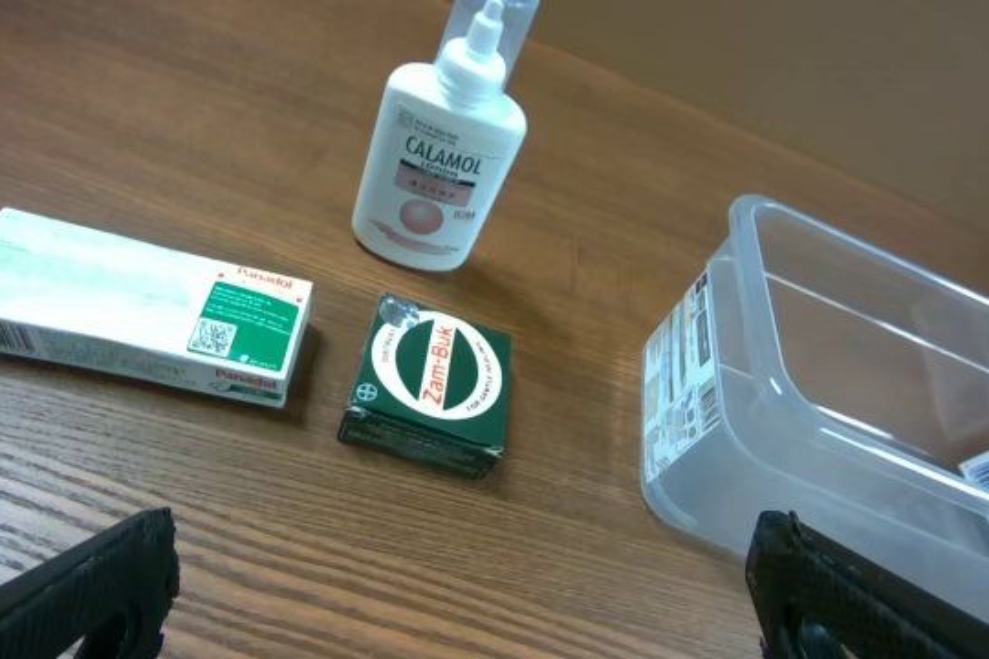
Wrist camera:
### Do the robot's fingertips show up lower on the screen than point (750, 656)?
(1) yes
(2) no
(2)

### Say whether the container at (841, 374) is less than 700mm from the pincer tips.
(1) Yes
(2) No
(1)

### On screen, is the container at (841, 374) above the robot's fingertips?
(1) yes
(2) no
(1)

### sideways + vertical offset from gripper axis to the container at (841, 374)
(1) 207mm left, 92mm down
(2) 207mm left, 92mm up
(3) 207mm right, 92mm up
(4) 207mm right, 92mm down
(4)

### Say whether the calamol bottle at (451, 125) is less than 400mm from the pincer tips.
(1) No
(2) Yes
(2)

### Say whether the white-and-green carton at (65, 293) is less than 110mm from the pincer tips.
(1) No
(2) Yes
(1)

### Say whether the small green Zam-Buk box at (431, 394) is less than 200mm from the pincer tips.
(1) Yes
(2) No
(1)

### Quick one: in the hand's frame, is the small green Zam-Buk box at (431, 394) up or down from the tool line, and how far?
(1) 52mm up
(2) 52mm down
(2)

